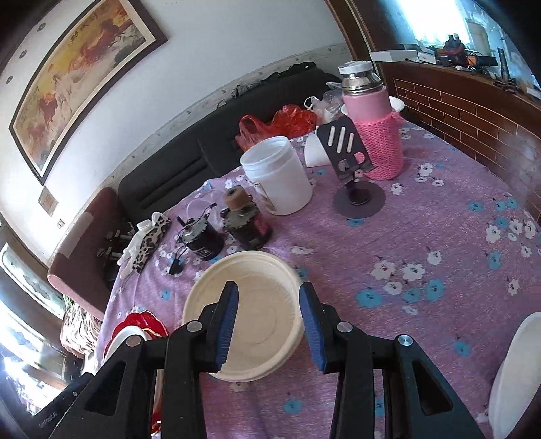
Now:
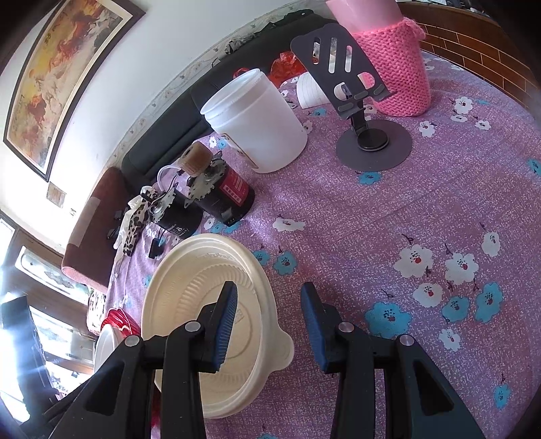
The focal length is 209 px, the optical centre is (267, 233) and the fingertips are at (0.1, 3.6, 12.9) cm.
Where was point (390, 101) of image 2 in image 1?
[373, 171]
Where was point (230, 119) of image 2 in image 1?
[265, 174]
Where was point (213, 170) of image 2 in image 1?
[247, 208]
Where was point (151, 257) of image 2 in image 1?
[171, 273]
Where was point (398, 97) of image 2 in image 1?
[378, 167]
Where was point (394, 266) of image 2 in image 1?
[370, 273]
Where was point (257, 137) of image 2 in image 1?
[280, 189]
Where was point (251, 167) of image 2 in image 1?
[269, 210]
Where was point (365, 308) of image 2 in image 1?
[354, 293]
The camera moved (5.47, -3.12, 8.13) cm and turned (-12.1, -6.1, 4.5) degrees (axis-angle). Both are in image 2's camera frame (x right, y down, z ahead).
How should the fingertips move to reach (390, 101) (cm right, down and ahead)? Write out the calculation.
Same point in image 1: (373, 171)
Lens distortion: too large to triangulate
Estimated depth ≈ 15.6 cm
Right of the camera ≈ 12.8 cm
Down from the camera ≈ -13.8 cm
From the fingertips = (right, down, depth) − fingertips = (12.8, -13.8, 15.6) − (0.1, 3.6, 12.9) = (12.7, -17.4, 2.7) cm
Between the fingers? no
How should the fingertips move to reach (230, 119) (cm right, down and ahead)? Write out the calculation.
Same point in image 1: (265, 174)
Lens distortion: too large to triangulate
Estimated depth ≈ 17.9 cm
Right of the camera ≈ -3.5 cm
Down from the camera ≈ -11.1 cm
From the fingertips = (right, down, depth) − fingertips = (-3.5, -11.1, 17.9) − (0.1, 3.6, 12.9) = (-3.6, -14.7, 5.0) cm
Between the fingers? no
